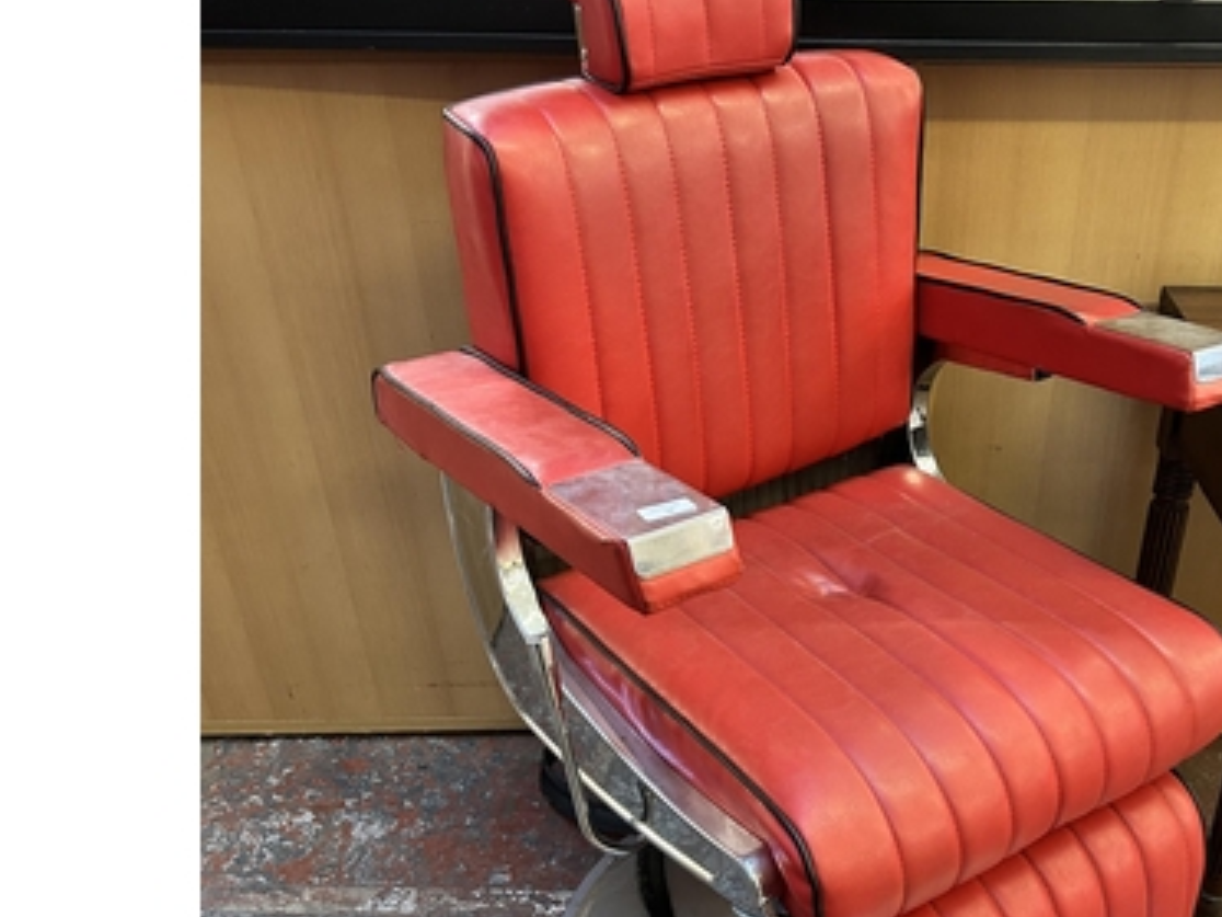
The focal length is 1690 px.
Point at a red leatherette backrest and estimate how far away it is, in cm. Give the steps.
Pixel: (698, 241)
Edge pixels: (514, 90), (901, 412)
Span in pixels = √((901 - 514)² + (412 - 90)²) = 503 px
Real span ≈ 51.2 cm
Depth = focal length · real span / span in pixels = 1690 · 51.2 / 503 = 172.0 cm
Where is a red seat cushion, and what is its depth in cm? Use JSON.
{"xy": [905, 691], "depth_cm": 155.6}
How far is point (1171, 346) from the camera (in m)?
1.643
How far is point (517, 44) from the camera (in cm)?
181.7
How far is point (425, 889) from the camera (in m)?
2.168
